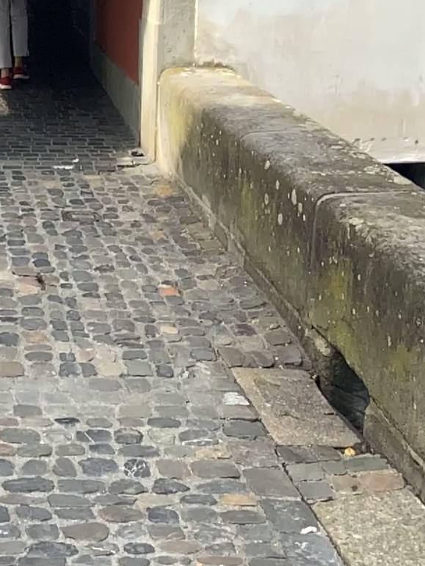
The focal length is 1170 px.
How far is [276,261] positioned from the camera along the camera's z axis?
4.66 metres

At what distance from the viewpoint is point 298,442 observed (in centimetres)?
363

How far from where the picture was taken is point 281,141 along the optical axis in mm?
4613

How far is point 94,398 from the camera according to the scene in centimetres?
376

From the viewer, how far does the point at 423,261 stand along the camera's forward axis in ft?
11.1

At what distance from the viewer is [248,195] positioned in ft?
16.0

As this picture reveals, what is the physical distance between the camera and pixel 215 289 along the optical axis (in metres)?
4.91
